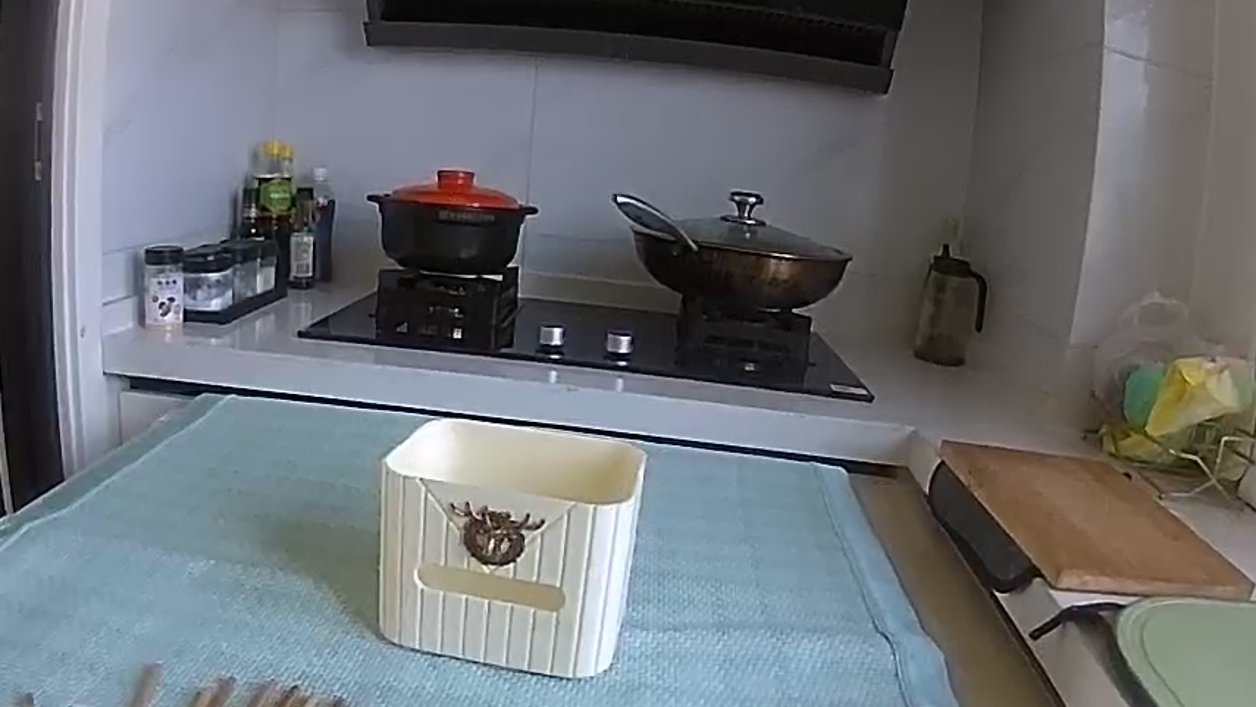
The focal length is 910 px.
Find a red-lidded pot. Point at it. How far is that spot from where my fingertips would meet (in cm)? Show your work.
Where the fingertips would meet: pixel (507, 695), depth ≈ 12.9 cm
Red-lidded pot: pixel (460, 227), depth ≈ 124.2 cm
Ahead = object depth − fingertip depth = 124.2 − 12.9 = 111.3 cm
Right of the fingertips ≈ -5.7 cm
Down from the fingertips ≈ -34.3 cm
Total distance = √(ahead² + right² + down²) = √(111.3² + (-5.7)² + (-34.3)²) = 116.6 cm
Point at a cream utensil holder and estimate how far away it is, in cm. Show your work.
Pixel: (510, 532)
Edges: (383, 530), (630, 563)
Size in the image = √((630 − 383)² + (563 − 530)²) = 249 px
Actual size ≈ 15.8 cm
Depth = focal length × actual size ÷ size in the image = 910 × 15.8 ÷ 249 = 57.7 cm
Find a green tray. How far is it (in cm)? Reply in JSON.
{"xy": [1252, 685], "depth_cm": 41.8}
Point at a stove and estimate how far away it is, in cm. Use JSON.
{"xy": [420, 307], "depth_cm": 128.2}
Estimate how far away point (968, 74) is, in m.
1.341
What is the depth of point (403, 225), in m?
1.264
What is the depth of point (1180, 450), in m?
0.826
